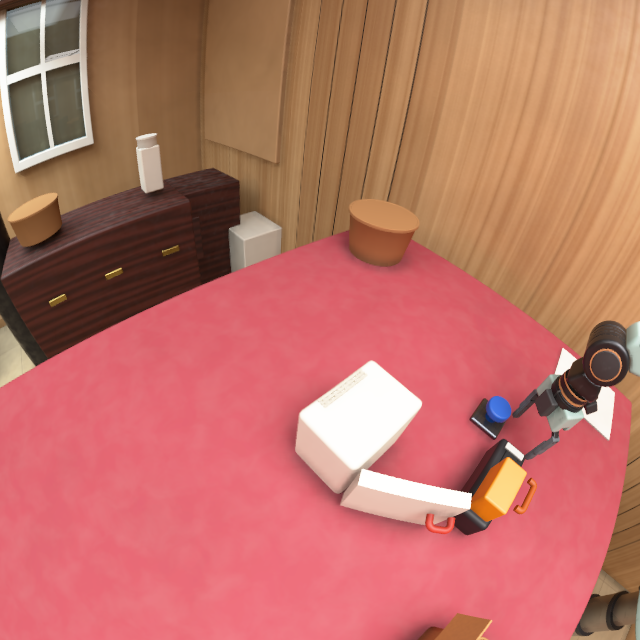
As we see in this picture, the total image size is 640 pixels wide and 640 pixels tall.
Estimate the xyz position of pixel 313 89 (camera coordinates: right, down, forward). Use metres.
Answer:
(-0.029, -1.028, 1.101)

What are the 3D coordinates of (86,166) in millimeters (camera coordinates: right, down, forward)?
(-1638, -1077, 1522)

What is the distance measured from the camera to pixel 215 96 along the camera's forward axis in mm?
1598

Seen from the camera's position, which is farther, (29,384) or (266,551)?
(29,384)

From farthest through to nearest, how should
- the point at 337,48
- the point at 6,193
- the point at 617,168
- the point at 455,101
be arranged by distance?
the point at 6,193
the point at 337,48
the point at 455,101
the point at 617,168

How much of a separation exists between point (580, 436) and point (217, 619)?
77.1 cm

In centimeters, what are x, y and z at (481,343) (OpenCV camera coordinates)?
(38.7, 5.6, 66.6)

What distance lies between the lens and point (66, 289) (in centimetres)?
102.2

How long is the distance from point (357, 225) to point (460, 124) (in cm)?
50.7

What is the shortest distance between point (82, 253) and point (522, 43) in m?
1.736

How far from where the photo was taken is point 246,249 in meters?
1.649

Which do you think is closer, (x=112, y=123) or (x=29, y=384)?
(x=29, y=384)

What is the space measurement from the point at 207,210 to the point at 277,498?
1.506 metres

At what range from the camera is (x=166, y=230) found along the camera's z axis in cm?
125.7

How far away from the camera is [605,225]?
1.846 ft

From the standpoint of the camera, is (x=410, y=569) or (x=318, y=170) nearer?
(x=410, y=569)

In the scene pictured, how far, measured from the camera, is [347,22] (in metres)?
0.803

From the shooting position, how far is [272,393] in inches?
20.38

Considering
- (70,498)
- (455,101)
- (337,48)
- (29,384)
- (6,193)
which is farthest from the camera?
(6,193)

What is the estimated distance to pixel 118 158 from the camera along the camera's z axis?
1.669 metres

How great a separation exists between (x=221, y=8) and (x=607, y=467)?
2.720 meters

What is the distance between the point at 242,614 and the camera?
25.6 centimetres

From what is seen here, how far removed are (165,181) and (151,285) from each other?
604 millimetres
